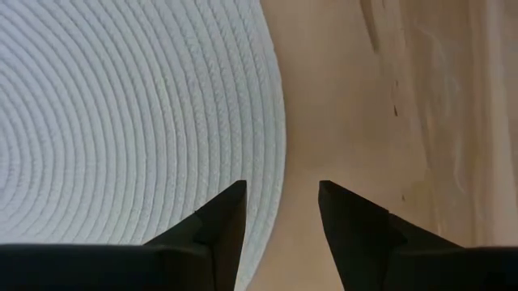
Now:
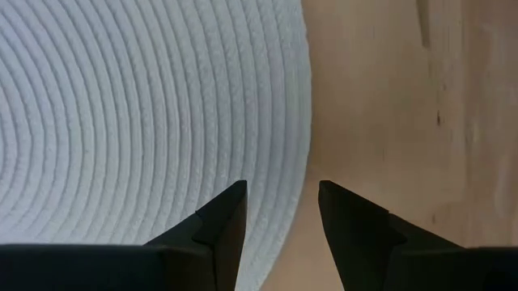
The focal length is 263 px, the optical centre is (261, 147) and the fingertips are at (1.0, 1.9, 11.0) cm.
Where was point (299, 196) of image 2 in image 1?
[281, 185]
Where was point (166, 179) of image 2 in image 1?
[167, 179]
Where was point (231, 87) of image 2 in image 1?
[216, 97]
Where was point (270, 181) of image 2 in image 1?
[255, 174]
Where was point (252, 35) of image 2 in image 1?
[230, 53]
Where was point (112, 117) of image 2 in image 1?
[119, 130]
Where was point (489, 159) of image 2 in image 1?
[444, 142]
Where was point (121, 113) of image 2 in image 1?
[126, 126]
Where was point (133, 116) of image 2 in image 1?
[136, 127]
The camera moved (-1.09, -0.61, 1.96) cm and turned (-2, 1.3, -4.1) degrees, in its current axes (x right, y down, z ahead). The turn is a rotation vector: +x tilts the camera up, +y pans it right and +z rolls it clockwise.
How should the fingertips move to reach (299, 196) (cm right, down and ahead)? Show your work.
Same point in image 1: (281, 185)
Lens distortion: small
Without the rotation = (281, 185) rotated by (2, -1.3, 4.1) degrees = (273, 177)
Disparity in x = 273 − 299 = -26 px
Pixels from centre = 273 − 261 = 12 px
Depth = (focal length × move right − pixels from centre × move ahead) / disparity = (263 × (-1.09) − 12 × 1.96) / (-26) = (-286.67 − 23.52) / (-26) = -310.19 / (-26) = 11.9 cm
Right of the camera = (x − centre x) × depth / focal length = (299 − 261) × 11.9 / 263 = 1.7 cm
Down from the camera = (y − centre y) × depth / focal length = (196 − 147) × 11.9 / 263 = 2.2 cm
Offset = (right, down, depth) − fingertips = (1.7, 2.2, 11.9) − (1.0, 1.9, 11.0) = (0.7, 0.3, 0.9) cm
Is that point where the fingertips would close? maybe
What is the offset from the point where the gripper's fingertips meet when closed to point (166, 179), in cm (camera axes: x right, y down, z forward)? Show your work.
Same point in image 1: (167, 179)
Lens distortion: small
Without the rotation = (167, 179) rotated by (2, -1.3, 4.1) degrees = (159, 163)
Disparity in y = 163 − 179 = -16 px
Pixels from centre = 163 − 147 = 16 px
Depth = (focal length × move down − pixels from centre × move ahead) / disparity = (263 × (-0.61) − 16 × 1.96) / (-16) = (-160.43 − 31.36) / (-16) = -191.79 / (-16) = 12.0 cm
Right of the camera = (x − centre x) × depth / focal length = (166 − 261) × 12.0 / 263 = -4.3 cm
Down from the camera = (y − centre y) × depth / focal length = (179 − 147) × 12.0 / 263 = 1.5 cm
Offset = (right, down, depth) − fingertips = (-4.3, 1.5, 12.0) − (1.0, 1.9, 11.0) = (-5.3, -0.4, 1.0) cm
Is that point where the fingertips would close? no
